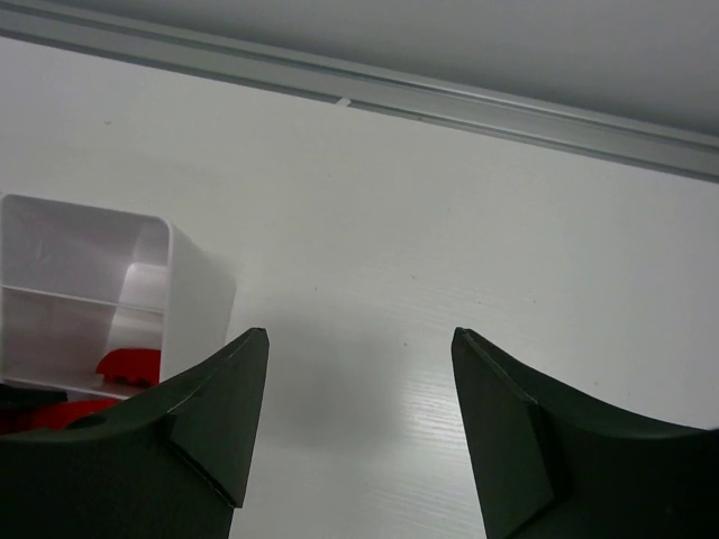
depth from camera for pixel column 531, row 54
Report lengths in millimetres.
Roughly 378 mm.

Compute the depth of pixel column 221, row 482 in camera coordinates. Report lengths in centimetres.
10.0 cm or so.

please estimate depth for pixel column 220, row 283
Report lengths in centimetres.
About 31.8 cm from the camera.

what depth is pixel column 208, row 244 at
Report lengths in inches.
About 14.4 in from the camera.

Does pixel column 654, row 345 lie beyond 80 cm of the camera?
Nope

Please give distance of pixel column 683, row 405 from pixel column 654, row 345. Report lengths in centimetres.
Straight line: 5.0 cm.

